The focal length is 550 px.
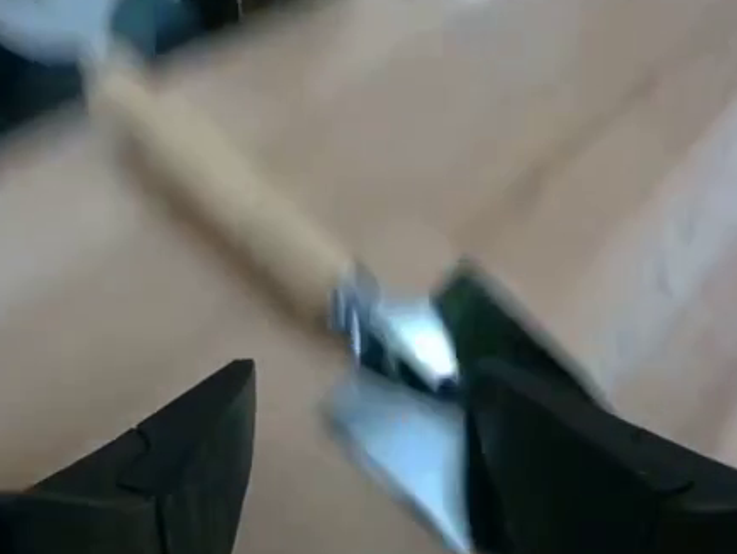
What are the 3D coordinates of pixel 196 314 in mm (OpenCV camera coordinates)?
(-44, 10, 138)

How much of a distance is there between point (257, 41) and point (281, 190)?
0.249ft

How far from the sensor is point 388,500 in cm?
11.7

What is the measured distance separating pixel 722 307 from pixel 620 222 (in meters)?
0.034

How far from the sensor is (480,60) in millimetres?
210

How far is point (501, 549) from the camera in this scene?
114 millimetres

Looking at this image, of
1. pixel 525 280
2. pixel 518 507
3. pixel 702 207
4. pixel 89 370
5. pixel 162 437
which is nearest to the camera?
pixel 162 437

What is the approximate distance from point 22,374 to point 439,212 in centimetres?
11.9

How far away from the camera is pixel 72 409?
0.397 ft

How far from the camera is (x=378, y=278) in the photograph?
149mm

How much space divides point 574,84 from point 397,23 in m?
0.070

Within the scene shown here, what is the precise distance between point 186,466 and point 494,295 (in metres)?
0.100

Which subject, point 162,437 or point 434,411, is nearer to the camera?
point 162,437

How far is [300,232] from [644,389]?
0.094 m

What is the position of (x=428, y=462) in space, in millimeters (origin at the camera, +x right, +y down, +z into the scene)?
(13, 41, 122)

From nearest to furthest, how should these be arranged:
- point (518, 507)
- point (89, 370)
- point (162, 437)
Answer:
point (162, 437) < point (518, 507) < point (89, 370)

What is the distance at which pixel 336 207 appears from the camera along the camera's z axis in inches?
6.35

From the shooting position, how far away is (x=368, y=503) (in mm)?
117

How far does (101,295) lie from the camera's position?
0.451 feet

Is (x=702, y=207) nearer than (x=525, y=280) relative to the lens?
No

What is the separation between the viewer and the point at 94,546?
0.140 ft

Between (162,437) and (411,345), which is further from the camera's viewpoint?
(411,345)

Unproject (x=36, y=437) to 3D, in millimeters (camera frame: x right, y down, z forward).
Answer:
(-76, 37, 117)
